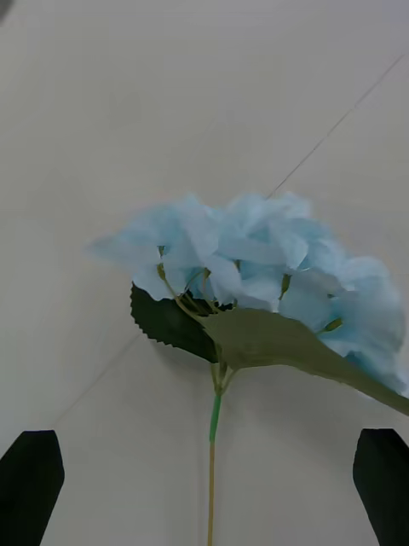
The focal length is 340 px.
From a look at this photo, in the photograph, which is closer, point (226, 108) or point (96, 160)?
point (226, 108)

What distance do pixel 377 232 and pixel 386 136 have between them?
62 mm

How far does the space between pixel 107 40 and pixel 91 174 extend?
0.463 feet

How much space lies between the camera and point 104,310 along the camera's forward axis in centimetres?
27.6

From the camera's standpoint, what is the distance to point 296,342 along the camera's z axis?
133 mm

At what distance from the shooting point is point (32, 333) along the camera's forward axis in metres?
0.308

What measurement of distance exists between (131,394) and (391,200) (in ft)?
0.727

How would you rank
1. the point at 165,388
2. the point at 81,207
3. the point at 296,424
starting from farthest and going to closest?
the point at 81,207
the point at 165,388
the point at 296,424

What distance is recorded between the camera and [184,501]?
0.224 metres

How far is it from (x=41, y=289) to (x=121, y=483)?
0.179m

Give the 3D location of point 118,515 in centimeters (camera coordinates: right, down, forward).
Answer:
(-5.9, 17.7, 24.3)

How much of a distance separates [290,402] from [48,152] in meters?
0.321

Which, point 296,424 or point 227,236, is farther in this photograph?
point 296,424

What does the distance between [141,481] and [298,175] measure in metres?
0.243

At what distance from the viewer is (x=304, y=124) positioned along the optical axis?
0.754 feet

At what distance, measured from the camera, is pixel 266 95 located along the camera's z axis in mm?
246

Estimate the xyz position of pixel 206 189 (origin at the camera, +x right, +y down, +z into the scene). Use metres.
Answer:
(0.005, -0.064, 0.254)

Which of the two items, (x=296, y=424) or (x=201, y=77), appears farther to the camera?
(x=201, y=77)

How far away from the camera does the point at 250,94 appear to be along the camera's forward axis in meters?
0.251

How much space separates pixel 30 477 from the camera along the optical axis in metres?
0.081

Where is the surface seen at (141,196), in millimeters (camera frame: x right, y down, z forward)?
(-49, -65, 279)

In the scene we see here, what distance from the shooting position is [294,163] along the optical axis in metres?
0.229

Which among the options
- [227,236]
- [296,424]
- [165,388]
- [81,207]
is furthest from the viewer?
[81,207]
